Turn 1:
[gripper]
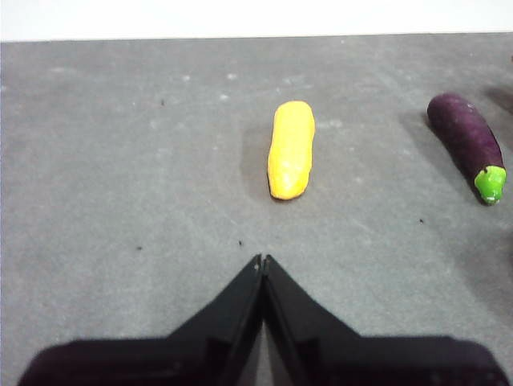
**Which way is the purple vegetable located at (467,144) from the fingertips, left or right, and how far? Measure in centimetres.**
right by 19.1 cm

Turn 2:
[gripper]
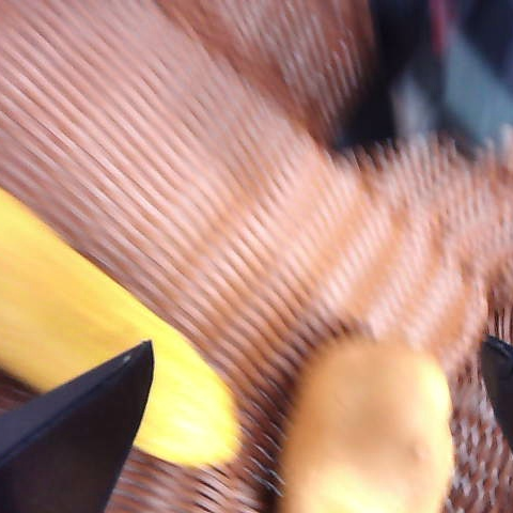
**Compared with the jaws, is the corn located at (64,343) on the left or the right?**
left

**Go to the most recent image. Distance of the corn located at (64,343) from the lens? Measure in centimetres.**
around 13.7 cm

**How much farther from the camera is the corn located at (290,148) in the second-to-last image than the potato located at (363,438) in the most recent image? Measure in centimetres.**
13.6 cm

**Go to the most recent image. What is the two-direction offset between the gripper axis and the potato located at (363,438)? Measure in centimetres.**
right by 1.6 cm / down by 5.0 cm

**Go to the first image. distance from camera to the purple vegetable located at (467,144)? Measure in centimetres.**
around 34.3 cm

